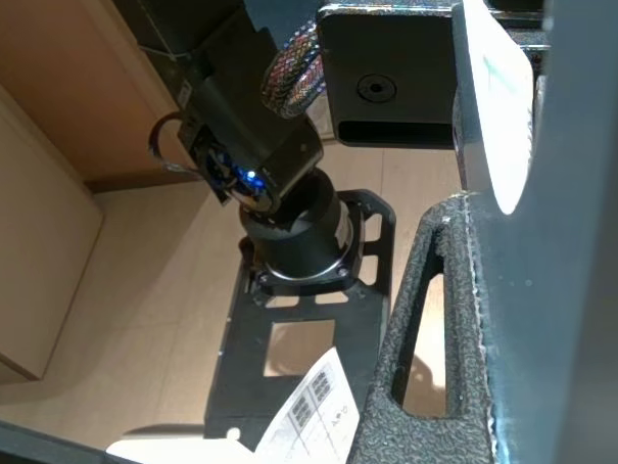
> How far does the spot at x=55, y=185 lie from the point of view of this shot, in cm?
Maybe 138.4cm.
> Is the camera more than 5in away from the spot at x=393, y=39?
Yes.
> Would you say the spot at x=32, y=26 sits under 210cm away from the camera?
Yes.
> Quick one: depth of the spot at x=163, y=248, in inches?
Depth: 54.7in.
